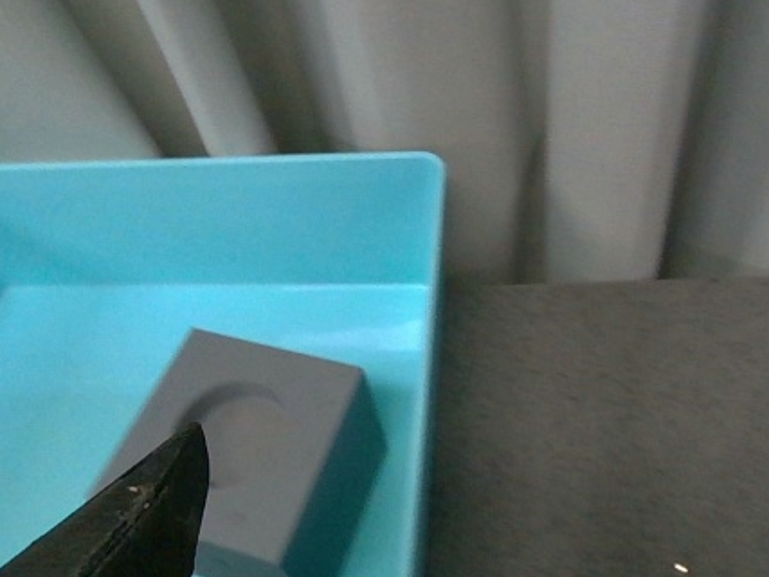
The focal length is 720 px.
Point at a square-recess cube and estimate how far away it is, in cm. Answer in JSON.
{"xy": [287, 417], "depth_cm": 30.7}
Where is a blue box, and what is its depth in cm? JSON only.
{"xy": [29, 296], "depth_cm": 47.6}
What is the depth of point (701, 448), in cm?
36.5
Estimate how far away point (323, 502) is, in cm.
29.7
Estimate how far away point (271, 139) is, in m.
0.399
